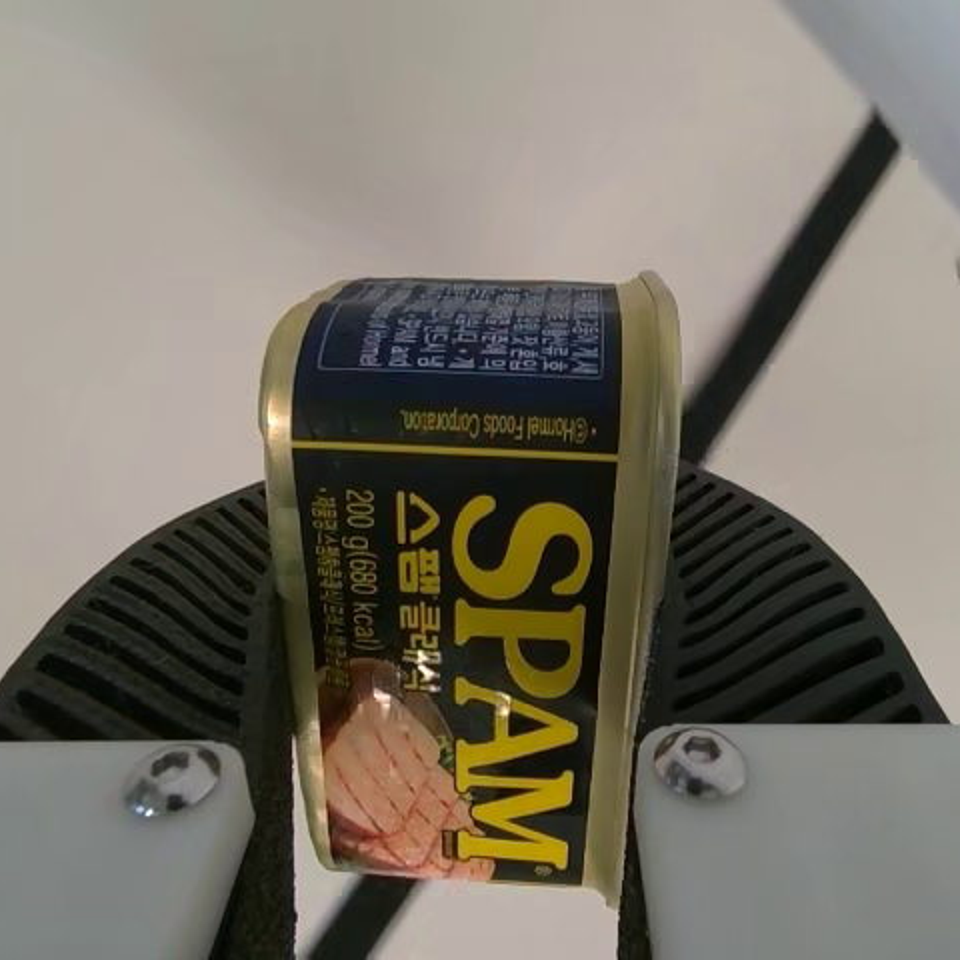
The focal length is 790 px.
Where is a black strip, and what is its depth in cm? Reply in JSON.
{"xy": [875, 151], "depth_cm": 38.8}
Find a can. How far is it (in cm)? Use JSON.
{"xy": [469, 435], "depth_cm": 8.5}
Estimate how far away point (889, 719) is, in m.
0.074
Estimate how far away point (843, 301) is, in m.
0.380
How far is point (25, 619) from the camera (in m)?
0.261
